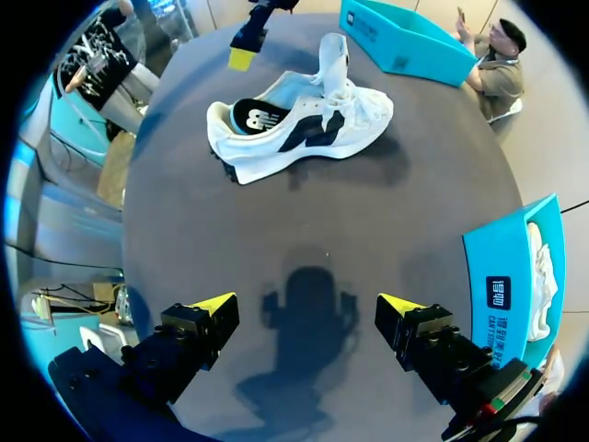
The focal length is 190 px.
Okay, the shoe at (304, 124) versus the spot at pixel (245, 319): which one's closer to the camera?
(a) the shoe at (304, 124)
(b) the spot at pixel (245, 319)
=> (a) the shoe at (304, 124)
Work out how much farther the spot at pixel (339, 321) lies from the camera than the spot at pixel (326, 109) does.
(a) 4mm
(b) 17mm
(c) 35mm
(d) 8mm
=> (c) 35mm
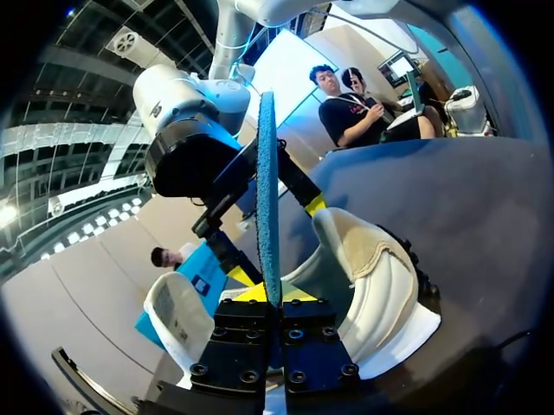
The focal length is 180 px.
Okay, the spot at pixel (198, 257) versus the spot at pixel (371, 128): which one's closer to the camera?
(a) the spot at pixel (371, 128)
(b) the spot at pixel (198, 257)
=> (b) the spot at pixel (198, 257)
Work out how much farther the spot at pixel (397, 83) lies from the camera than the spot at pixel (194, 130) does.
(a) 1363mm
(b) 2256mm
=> (a) 1363mm
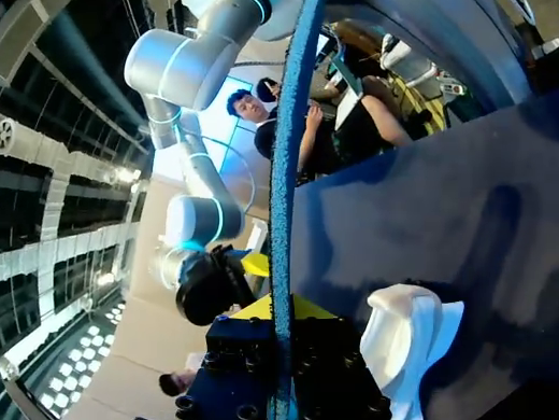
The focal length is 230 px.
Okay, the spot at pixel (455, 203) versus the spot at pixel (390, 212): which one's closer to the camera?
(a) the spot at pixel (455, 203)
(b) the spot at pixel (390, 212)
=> (a) the spot at pixel (455, 203)
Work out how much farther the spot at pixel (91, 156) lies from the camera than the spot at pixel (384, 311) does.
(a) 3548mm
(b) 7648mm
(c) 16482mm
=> (a) 3548mm
